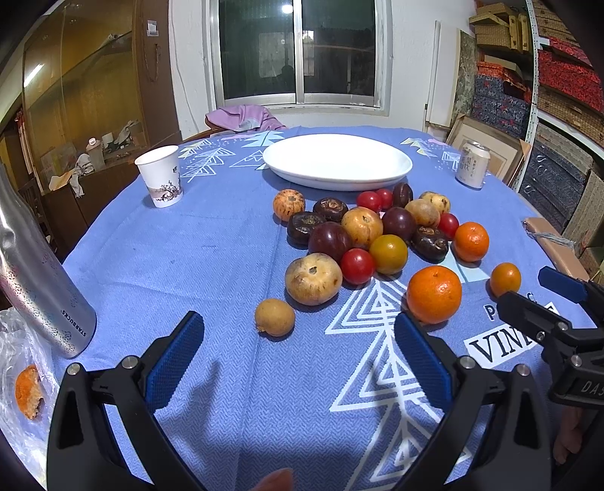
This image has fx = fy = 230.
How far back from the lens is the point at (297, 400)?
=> 0.126 meters
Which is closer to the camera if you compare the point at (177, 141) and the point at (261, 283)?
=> The point at (261, 283)
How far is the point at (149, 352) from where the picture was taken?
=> 0.070 meters
